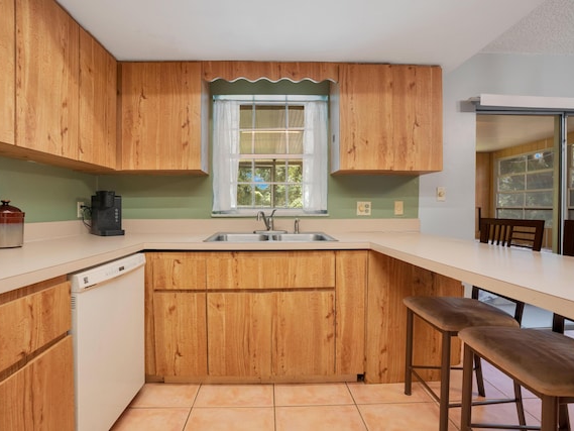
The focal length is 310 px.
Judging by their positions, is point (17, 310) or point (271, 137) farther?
point (271, 137)

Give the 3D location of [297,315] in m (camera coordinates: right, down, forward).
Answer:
(0.06, 0.59, 1.81)

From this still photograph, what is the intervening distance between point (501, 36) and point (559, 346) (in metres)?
2.34

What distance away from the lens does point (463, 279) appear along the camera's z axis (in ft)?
3.25

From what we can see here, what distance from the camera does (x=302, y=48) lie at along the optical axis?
1.96 meters

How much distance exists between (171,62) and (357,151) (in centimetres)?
140

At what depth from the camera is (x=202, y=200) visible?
2.42 meters

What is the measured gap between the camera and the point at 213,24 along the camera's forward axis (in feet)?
5.55

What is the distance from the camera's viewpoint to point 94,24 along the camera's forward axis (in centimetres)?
165

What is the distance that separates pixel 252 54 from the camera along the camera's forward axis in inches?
79.1

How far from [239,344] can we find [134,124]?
1.58 m

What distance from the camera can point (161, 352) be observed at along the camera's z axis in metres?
1.77

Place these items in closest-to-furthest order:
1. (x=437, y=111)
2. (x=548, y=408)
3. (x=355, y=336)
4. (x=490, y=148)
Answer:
(x=548, y=408)
(x=355, y=336)
(x=437, y=111)
(x=490, y=148)

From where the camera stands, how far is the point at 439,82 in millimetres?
2188

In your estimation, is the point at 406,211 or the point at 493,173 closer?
the point at 406,211

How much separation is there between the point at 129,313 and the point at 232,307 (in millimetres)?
541

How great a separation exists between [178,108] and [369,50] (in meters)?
1.32

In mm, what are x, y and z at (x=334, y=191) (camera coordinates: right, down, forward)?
(377, -194, 2482)

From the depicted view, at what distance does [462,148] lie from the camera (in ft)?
8.27

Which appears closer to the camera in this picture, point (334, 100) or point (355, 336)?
point (355, 336)

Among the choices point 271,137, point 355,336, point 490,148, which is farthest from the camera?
point 490,148

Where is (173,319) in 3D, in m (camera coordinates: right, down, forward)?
(-0.66, 0.60, 1.77)

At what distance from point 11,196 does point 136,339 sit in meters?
1.00
